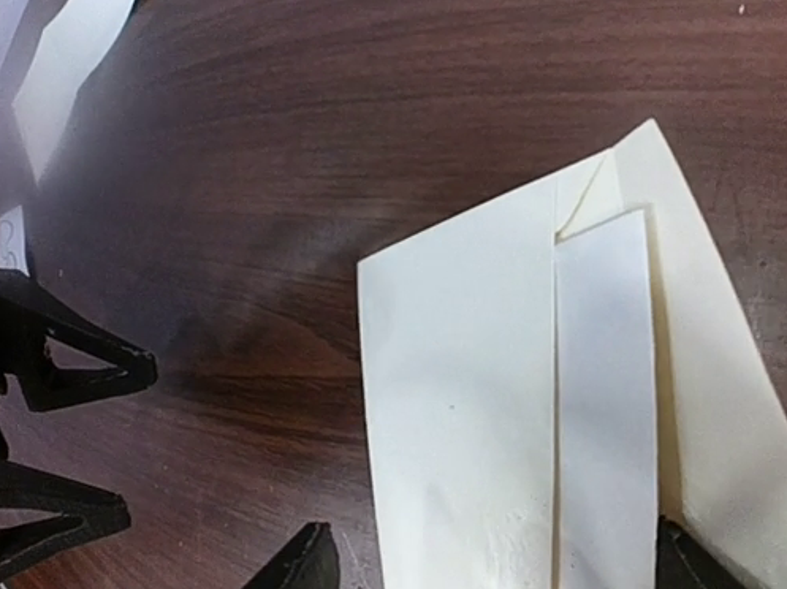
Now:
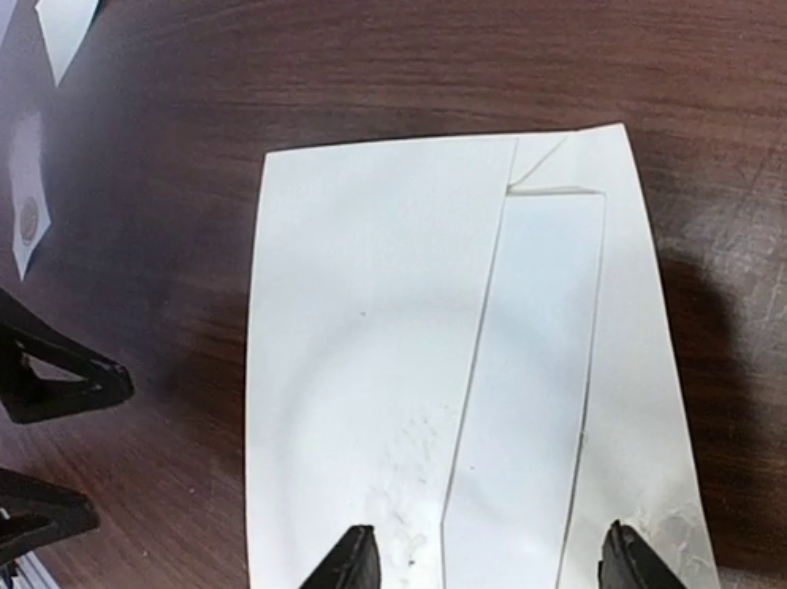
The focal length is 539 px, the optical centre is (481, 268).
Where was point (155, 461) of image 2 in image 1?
[148, 522]
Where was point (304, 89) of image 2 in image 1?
[260, 201]
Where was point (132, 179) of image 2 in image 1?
[115, 274]
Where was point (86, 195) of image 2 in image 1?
[73, 286]
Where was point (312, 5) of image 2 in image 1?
[263, 125]
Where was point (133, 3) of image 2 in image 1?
[107, 110]
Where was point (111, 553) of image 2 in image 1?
out of view
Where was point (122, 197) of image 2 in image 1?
[107, 290]
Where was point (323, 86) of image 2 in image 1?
[275, 198]
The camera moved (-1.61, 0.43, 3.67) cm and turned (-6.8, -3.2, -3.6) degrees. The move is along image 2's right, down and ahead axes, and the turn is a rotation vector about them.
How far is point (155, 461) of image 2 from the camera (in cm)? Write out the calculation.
In image 1: (148, 522)
Lens distortion: too large to triangulate
Estimated depth ≈ 20.0 cm
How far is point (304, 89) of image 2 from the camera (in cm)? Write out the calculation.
In image 1: (260, 201)
Lens distortion: too large to triangulate
Estimated depth ≈ 17.9 cm
